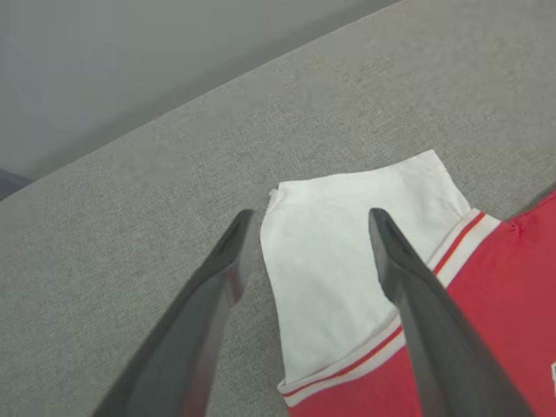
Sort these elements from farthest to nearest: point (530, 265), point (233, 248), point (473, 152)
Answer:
point (473, 152) → point (530, 265) → point (233, 248)

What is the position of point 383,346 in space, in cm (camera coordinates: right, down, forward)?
(6.1, 8.0, 16.1)

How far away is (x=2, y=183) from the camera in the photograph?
486mm

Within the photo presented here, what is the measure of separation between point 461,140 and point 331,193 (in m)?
0.104

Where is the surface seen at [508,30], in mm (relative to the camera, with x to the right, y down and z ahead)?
(201, -156, 219)

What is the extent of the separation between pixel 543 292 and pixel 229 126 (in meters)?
0.243

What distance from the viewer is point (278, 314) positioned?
0.176 m

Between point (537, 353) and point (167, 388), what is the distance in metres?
0.205

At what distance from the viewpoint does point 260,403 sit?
0.166 meters

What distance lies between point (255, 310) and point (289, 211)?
6.6 centimetres

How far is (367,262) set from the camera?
6.81 inches

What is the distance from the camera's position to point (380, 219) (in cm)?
9.5

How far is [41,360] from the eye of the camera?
191 mm

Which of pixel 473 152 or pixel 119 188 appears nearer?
pixel 473 152

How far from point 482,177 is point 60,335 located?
30.3 cm

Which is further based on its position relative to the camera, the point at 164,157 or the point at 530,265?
the point at 164,157

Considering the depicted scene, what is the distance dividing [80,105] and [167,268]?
374 millimetres

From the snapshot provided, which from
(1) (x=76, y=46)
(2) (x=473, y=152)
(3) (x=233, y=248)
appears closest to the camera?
(3) (x=233, y=248)

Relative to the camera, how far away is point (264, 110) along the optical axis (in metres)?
0.226

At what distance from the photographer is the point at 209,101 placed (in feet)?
0.795

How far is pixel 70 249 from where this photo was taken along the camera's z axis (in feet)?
0.692

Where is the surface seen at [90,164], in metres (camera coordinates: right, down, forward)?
(-0.155, -0.036, 0.241)

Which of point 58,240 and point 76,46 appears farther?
point 76,46
